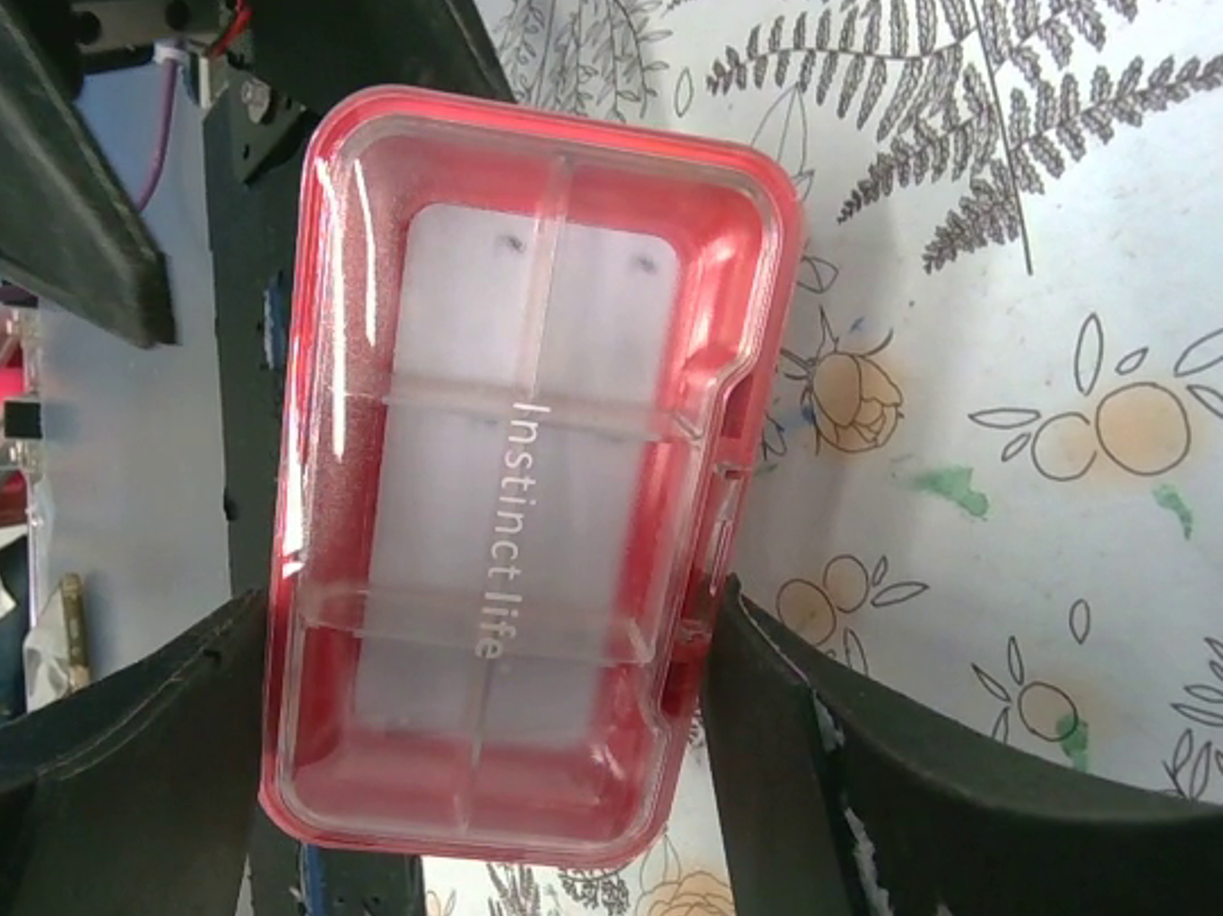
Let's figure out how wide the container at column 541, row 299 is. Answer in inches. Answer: Roughly 2.6 inches.
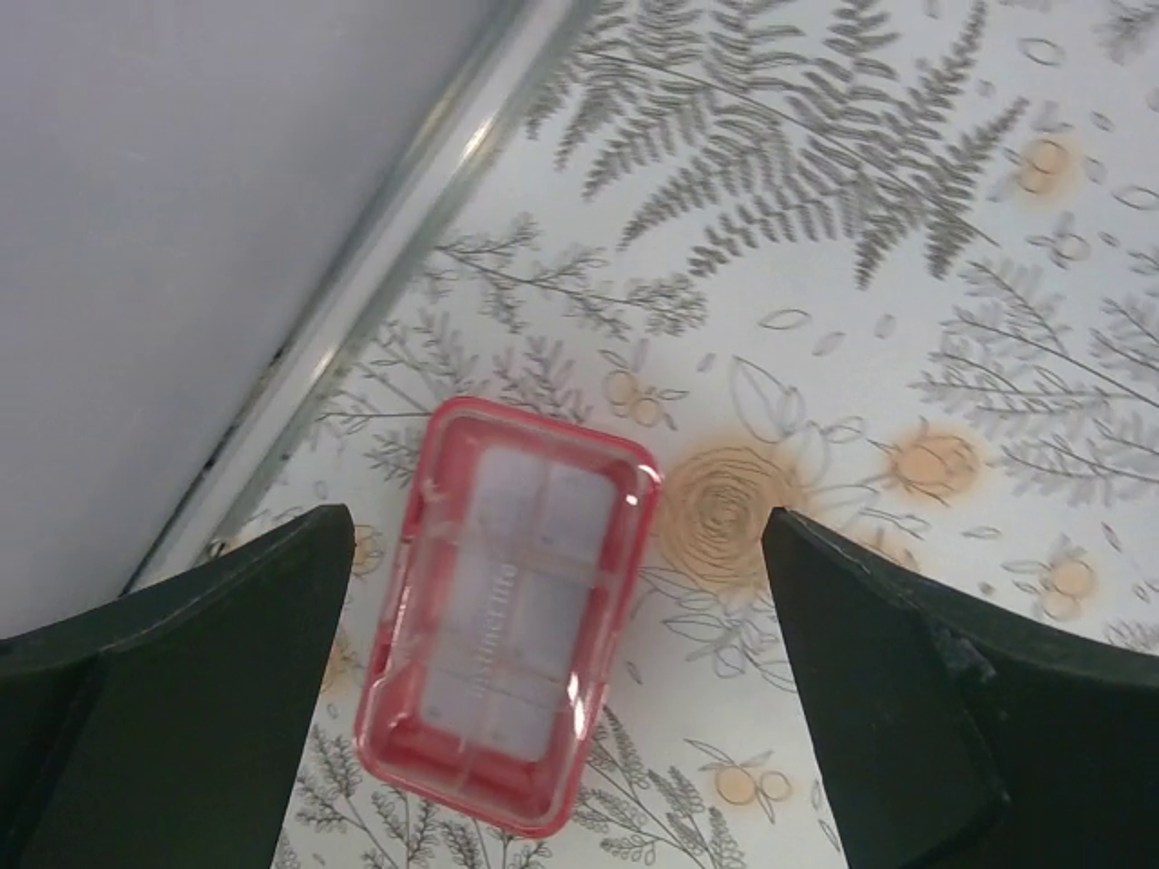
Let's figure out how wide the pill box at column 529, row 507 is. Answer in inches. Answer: Roughly 2.7 inches.
